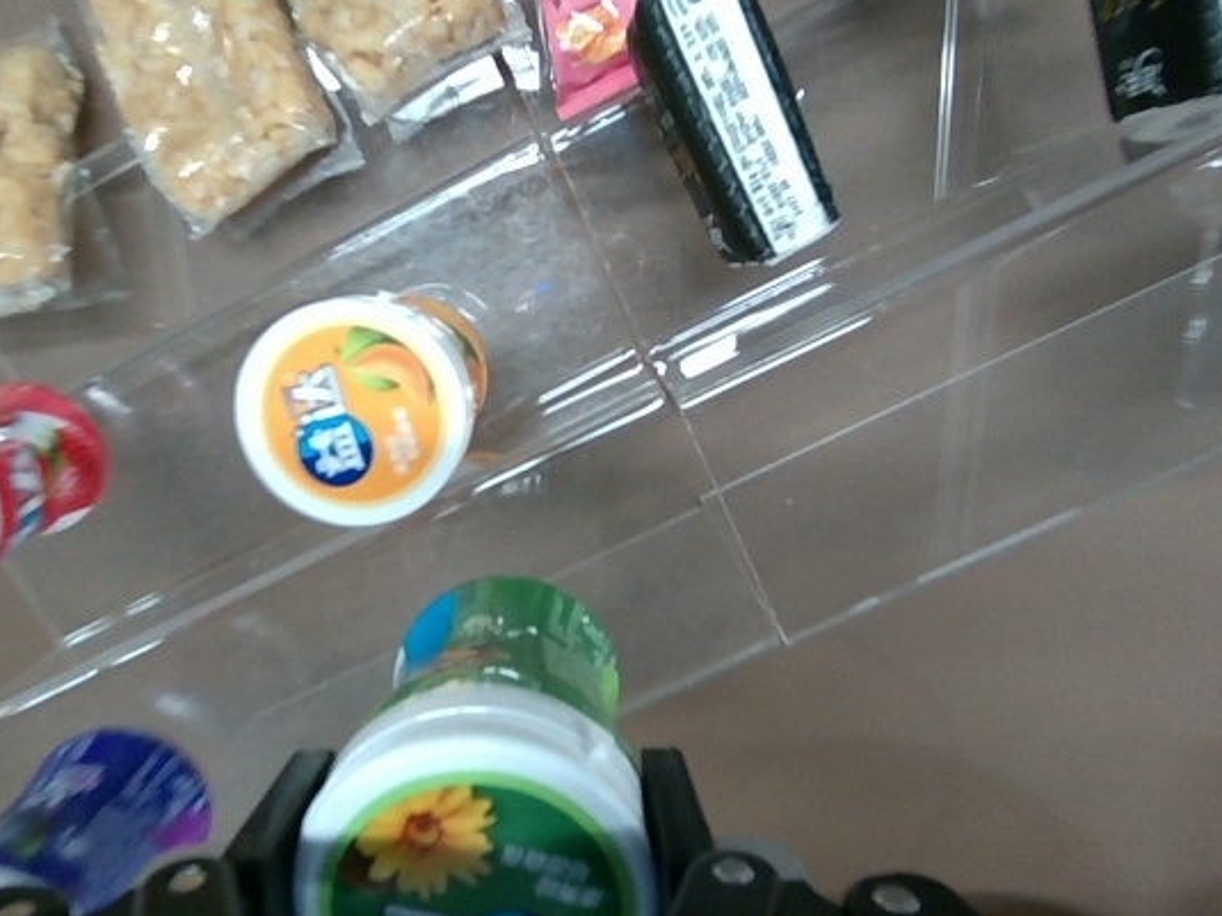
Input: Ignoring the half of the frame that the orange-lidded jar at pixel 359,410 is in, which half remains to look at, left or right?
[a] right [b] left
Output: a
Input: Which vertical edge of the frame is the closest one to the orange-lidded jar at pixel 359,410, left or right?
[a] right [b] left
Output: b
